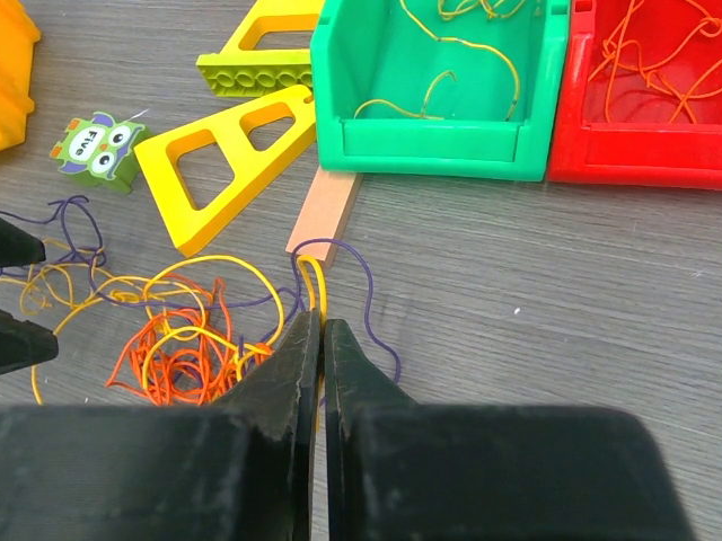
**How far off is the surface at (707, 462) from whoever took this picture, in cm? Return JSON.**
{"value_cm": 21.5}

**How far off is the surface at (630, 29) from whoever took this picture, in cm? Return JSON.**
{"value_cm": 30.6}

**How far off is the surface at (706, 35) from whoever took this picture, in cm? Return JSON.**
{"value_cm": 28.9}

